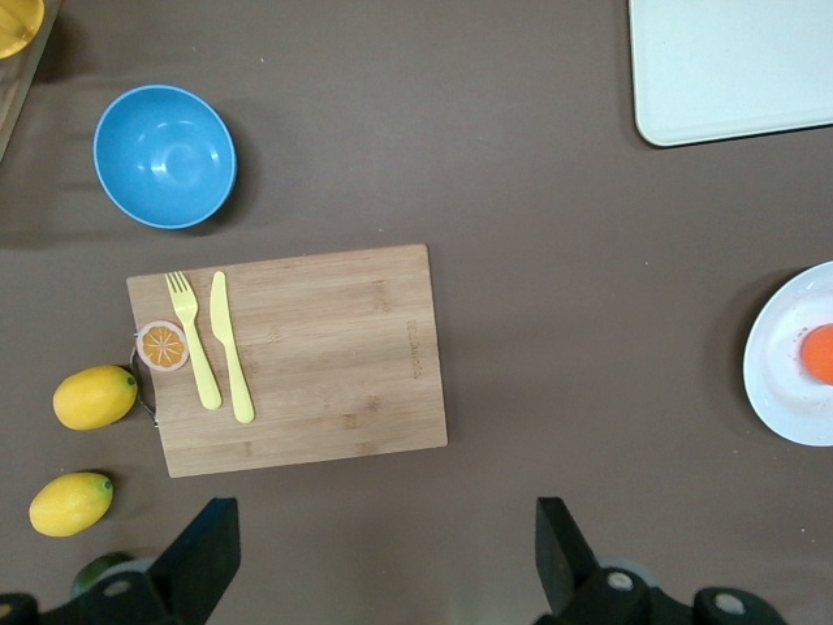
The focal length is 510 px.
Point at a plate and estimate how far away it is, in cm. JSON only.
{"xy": [790, 400], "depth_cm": 60.6}
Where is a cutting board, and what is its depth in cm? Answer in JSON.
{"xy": [333, 328], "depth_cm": 56.8}
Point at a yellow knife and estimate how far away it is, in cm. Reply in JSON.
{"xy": [221, 315], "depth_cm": 55.8}
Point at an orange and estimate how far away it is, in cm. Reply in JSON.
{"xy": [160, 341], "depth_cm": 55.8}
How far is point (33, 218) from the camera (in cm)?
54.5
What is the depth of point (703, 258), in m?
0.584
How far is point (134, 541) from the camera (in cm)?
61.5
